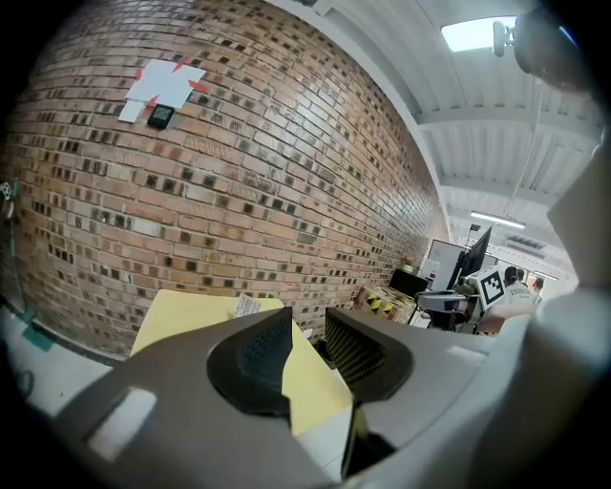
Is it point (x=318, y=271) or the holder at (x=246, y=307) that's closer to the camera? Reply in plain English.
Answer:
In this photo, of point (x=318, y=271) and the holder at (x=246, y=307), the one closer to the camera is the holder at (x=246, y=307).
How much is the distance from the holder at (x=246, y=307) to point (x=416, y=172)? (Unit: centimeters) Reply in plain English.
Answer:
distance from the holder at (x=246, y=307) to point (x=416, y=172) is roughly 197.7 centimeters
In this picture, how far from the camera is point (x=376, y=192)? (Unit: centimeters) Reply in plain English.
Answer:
The camera is separated from point (x=376, y=192) by 99.9 centimeters.
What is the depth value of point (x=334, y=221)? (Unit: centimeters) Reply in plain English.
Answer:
Point (x=334, y=221) has a depth from the camera of 85.4 centimeters.
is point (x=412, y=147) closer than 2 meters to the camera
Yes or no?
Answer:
yes
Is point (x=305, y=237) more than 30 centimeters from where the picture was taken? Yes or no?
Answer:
yes
